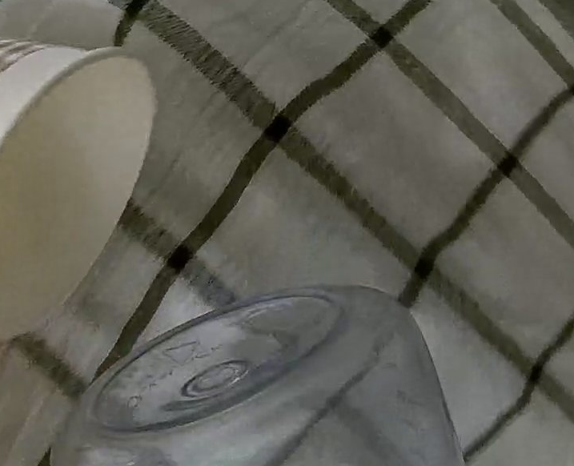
Is the distance from the camera to the spot at pixel column 82, row 207 greater than the distance to the spot at pixel column 504, row 351?
[A] Yes
[B] No
B
Please report the distance between the lens and the spot at pixel column 567, row 412.
[A] 16 cm
[B] 60 cm
[C] 31 cm
[D] 8 cm
A
How far off is the spot at pixel column 101, row 90 from whoever took this picture?
[A] 5 cm
[B] 10 cm
B
Between the spot at pixel column 101, row 90 and the spot at pixel column 567, row 412, what's the distance?
[A] 40 cm
[B] 19 cm
[C] 9 cm
B
